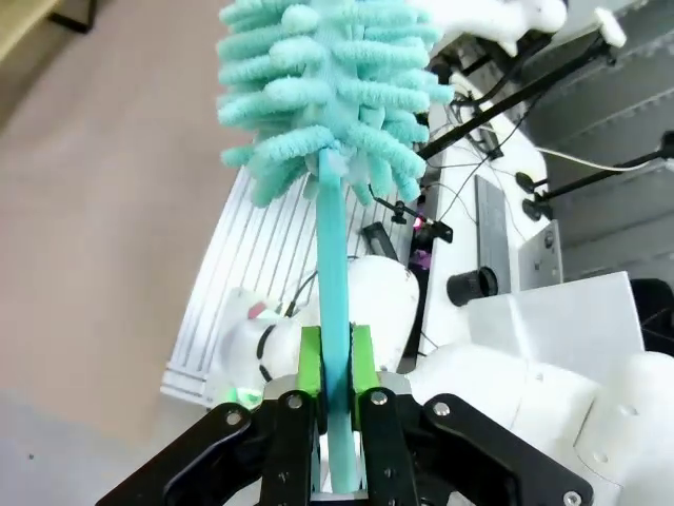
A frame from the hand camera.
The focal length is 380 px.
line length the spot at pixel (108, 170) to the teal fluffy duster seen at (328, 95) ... 55.5 cm.
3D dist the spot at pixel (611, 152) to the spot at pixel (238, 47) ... 324.1 cm.
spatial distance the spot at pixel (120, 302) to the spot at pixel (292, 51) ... 51.3 cm.
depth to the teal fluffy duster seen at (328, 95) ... 10.2 cm.
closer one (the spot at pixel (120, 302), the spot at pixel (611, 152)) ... The spot at pixel (120, 302).
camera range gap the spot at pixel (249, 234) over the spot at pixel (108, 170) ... 26.3 cm.
